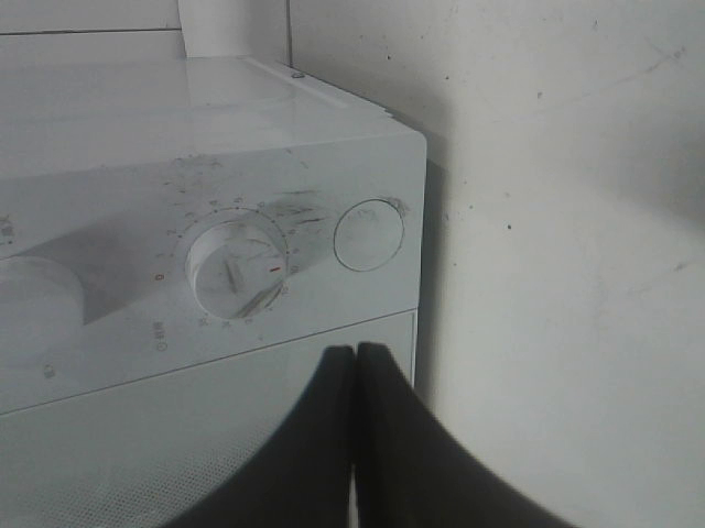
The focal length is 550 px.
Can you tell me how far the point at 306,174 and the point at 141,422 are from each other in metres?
0.131

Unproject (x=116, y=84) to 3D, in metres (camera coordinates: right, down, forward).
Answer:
(-0.148, -0.100, 0.349)

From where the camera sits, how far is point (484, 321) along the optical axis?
257 millimetres

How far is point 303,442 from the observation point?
0.079 m

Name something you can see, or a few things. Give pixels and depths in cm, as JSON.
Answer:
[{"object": "white microwave", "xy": [166, 165], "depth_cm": 20.4}, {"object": "round button", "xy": [369, 233], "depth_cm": 25.2}, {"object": "control panel", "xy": [277, 187], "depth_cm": 22.5}]

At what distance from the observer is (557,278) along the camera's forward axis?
20.7 cm

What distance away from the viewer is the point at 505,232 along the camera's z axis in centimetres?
23.2

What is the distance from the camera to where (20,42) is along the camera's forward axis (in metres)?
0.826

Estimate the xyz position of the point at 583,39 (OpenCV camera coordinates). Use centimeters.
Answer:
(7.4, -6.5, 17.7)

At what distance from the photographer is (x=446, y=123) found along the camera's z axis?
10.20 inches

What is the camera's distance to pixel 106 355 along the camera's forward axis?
22.4 centimetres

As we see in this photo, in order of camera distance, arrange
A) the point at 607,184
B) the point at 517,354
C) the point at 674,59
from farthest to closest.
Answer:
the point at 517,354 → the point at 607,184 → the point at 674,59

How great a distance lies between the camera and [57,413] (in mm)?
226

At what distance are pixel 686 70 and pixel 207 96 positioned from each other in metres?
0.243

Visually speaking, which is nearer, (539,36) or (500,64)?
(539,36)

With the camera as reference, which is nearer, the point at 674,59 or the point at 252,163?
the point at 674,59

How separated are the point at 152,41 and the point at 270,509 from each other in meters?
0.965
